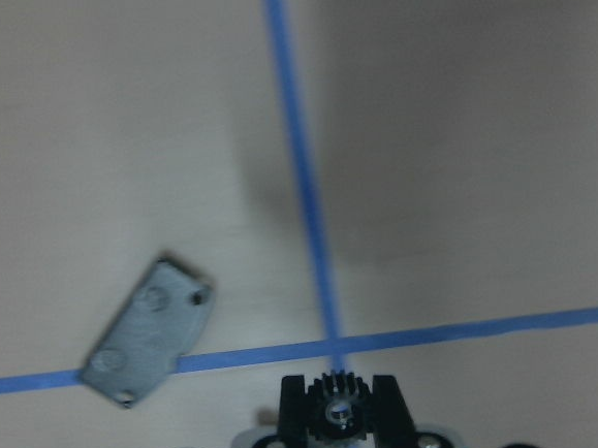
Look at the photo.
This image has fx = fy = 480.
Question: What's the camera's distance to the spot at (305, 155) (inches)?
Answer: Depth: 9.7 inches.

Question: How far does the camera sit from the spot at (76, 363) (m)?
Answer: 0.266 metres, roughly.

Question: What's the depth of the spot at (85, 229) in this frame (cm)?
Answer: The depth is 25.2 centimetres.

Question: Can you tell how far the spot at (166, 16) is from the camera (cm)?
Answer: It's roughly 23.2 centimetres from the lens.

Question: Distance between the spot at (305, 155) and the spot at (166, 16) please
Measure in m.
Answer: They're about 0.094 metres apart.

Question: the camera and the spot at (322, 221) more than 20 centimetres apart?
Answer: Yes.

